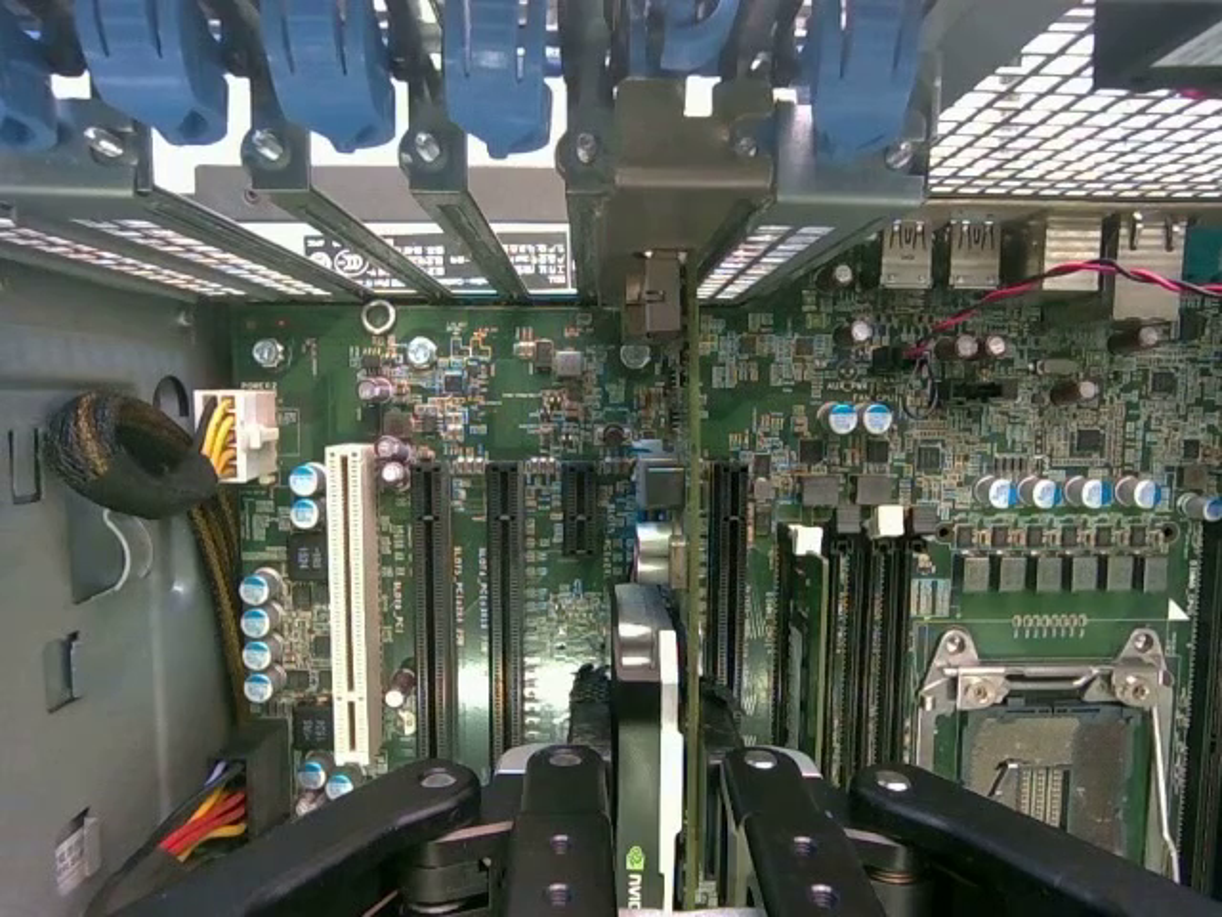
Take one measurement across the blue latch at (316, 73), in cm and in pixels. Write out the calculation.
Real size: about 1.3 cm
Edge pixels: (274, 83), (386, 58)
Size in pixels = sqrt((386 - 274)^2 + (83 - 58)^2) = 115 px
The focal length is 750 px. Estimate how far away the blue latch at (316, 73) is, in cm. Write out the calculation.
Distance = focal length * real size / size in pixels = 750 * 1.3 / 115 = 8.5 cm
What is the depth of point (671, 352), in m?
0.207
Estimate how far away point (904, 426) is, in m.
0.210
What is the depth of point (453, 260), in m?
0.156
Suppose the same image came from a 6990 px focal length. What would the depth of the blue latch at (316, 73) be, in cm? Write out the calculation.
Distance = focal length * real size / size in pixels = 6990 * 1.3 / 115 = 79.0 cm
